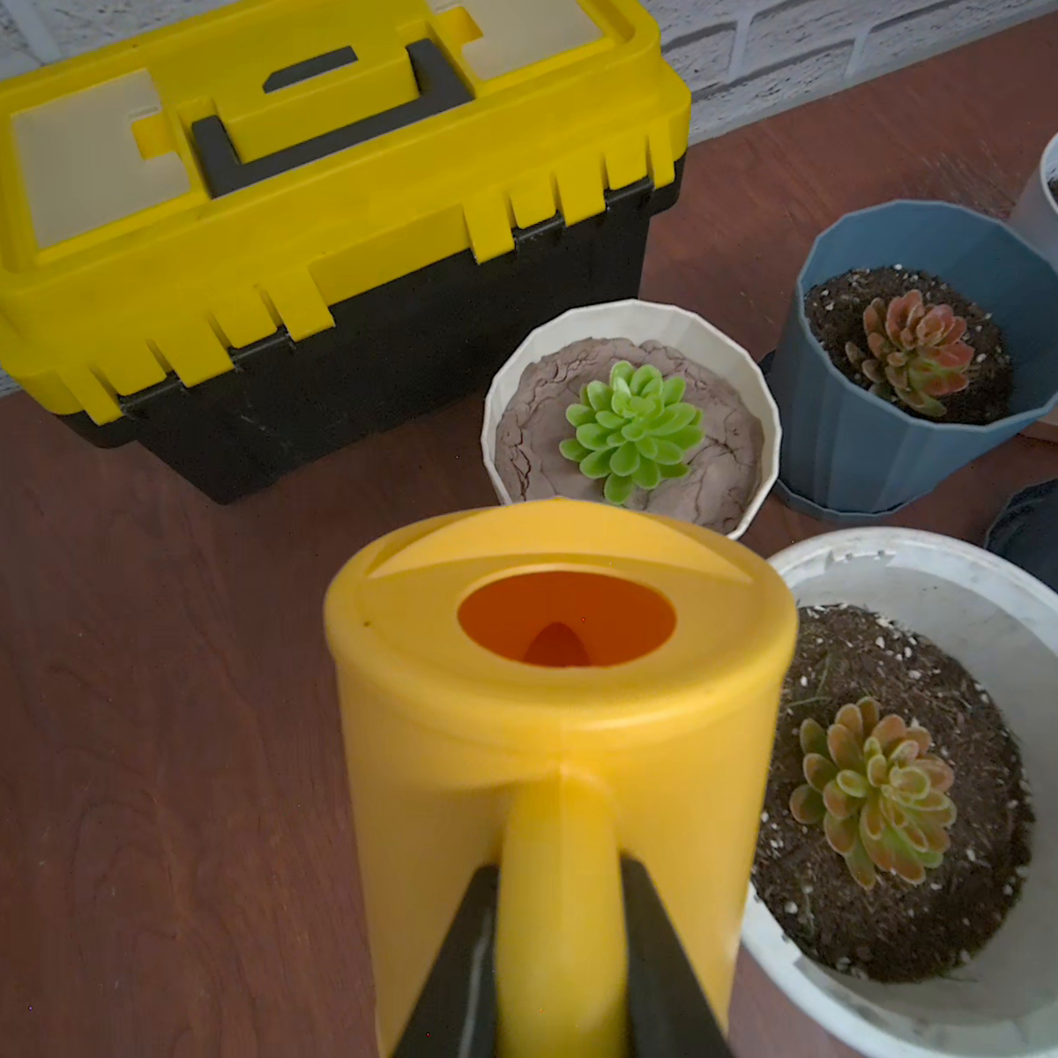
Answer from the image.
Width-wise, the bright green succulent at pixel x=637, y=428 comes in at 64 mm.
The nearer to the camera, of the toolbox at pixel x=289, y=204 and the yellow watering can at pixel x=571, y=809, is the yellow watering can.
